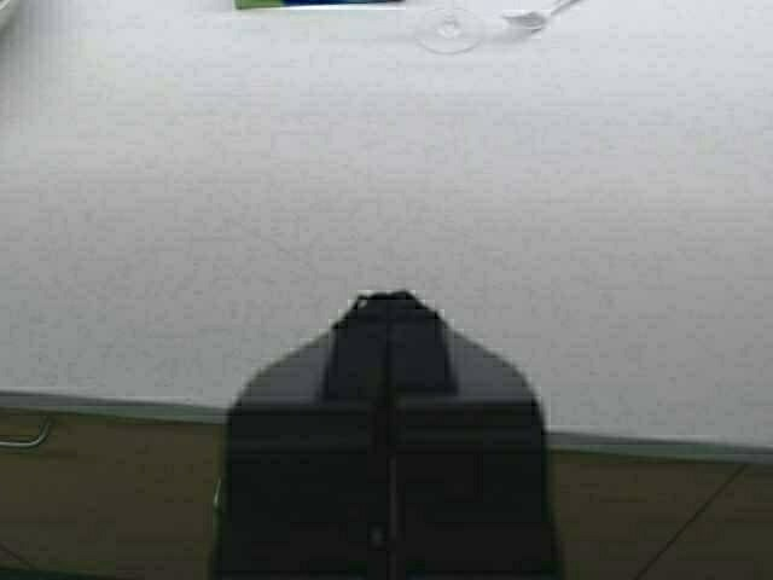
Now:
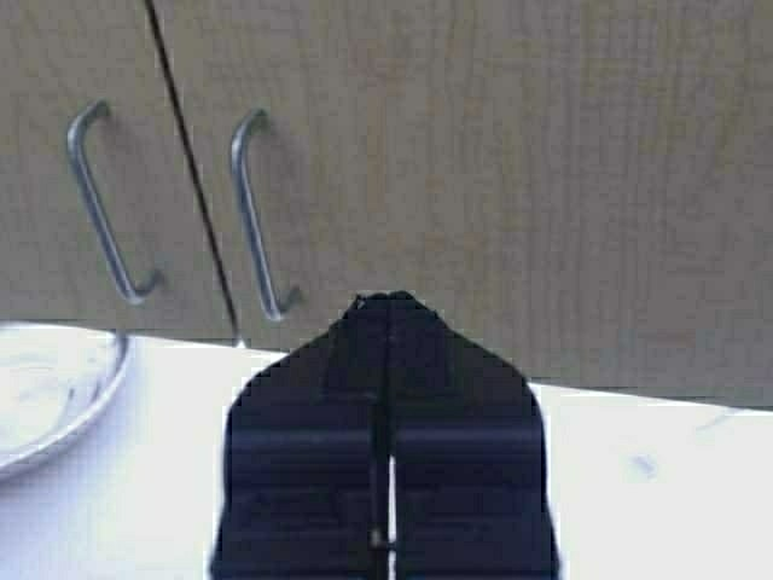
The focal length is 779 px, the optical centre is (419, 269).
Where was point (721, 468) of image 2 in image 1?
[608, 21]
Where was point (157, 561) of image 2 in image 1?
[101, 121]
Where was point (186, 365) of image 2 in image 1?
out of view
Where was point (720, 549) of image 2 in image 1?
[605, 78]
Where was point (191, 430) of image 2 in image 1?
[111, 22]
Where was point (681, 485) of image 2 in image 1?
[573, 35]
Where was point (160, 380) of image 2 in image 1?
out of view
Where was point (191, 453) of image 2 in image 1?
[115, 39]
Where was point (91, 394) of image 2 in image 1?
out of view
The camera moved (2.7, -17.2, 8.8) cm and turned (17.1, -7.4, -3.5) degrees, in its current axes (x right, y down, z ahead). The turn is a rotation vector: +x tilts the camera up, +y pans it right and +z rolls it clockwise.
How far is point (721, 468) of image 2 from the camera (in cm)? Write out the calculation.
Match in image 1: (608, 21)
Lens distortion: small
Without the rotation = (608, 21) rotated by (-17.1, 7.4, 3.5) degrees = (715, 271)
Disparity in y = 271 - 468 = -197 px
Pixels from centre = 271 - 269 = 2 px
Depth = (focal length × move down - pixels from centre × move ahead) / disparity = (779 × (-17.2) - 2 × 8.8) / (-197) = (-13398.8 - 17.6) / (-197) = -13416.4 / (-197) = 68.1 cm
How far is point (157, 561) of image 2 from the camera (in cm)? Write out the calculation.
Match in image 1: (101, 121)
Lens distortion: small
Without the rotation = (101, 121) rotated by (-17.1, 7.4, 3.5) degrees = (219, 342)
Disparity in y = 342 - 561 = -219 px
Pixels from centre = 342 - 269 = 73 px
Depth = (focal length × move down - pixels from centre × move ahead) / disparity = (779 × (-17.2) - 73 × 8.8) / (-219) = (-13398.8 - 642.4) / (-219) = -14041.2 / (-219) = 64.1 cm
